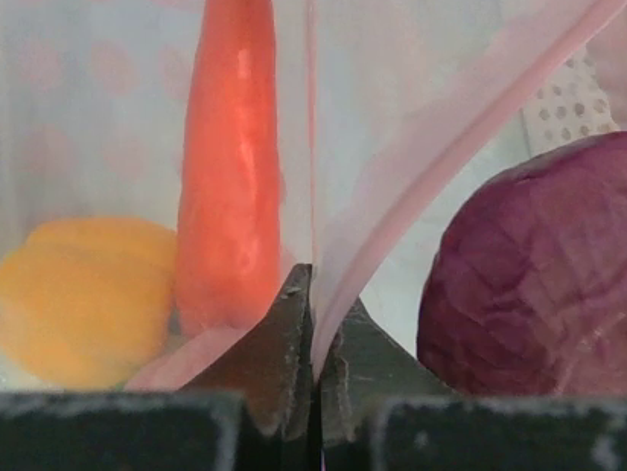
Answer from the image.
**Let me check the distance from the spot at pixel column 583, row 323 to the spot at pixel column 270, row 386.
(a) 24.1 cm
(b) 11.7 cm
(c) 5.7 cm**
(c)

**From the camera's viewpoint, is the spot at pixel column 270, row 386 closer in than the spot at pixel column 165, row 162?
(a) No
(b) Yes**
(b)

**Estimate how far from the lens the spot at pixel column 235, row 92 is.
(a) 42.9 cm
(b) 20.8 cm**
(b)

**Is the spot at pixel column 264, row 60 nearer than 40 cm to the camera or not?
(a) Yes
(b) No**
(a)

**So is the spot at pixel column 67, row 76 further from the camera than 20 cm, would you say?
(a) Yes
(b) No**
(a)

